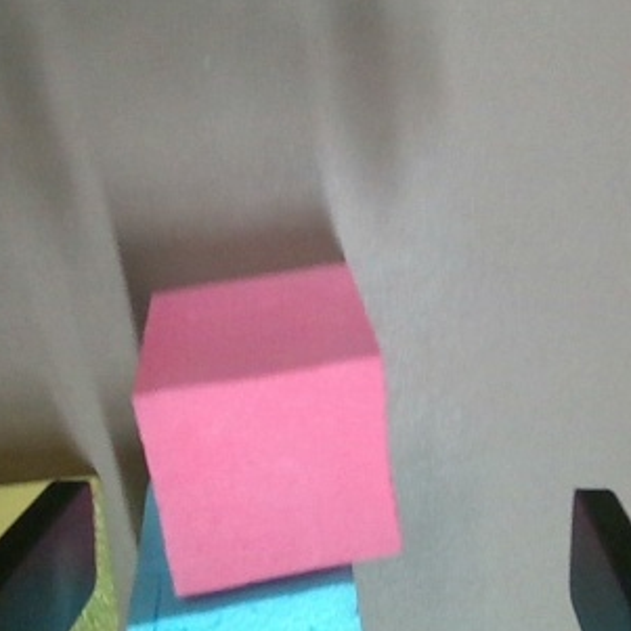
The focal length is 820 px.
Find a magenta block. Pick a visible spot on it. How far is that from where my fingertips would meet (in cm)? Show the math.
Where the fingertips would meet: pixel (335, 530), depth ≈ 16.4 cm
Magenta block: pixel (263, 422), depth ≈ 18.3 cm
Forward = object depth - fingertip depth = 18.3 - 16.4 = 1.9 cm
Right of the fingertips ≈ -1.7 cm
Down from the fingertips ≈ -1.7 cm
Distance = sqrt(forward^2 + right^2 + down^2) = sqrt(1.9^2 + (-1.7)^2 + (-1.7)^2) = 3.1 cm
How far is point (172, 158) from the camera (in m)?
0.226
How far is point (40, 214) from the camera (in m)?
0.225
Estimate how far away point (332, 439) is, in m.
0.187
